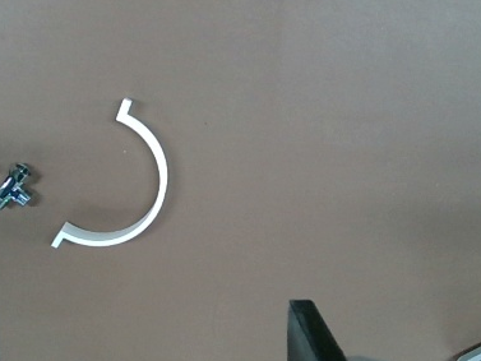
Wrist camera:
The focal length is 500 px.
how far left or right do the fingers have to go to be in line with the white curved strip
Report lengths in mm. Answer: 114 mm left
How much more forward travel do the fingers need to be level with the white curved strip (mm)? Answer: 415 mm
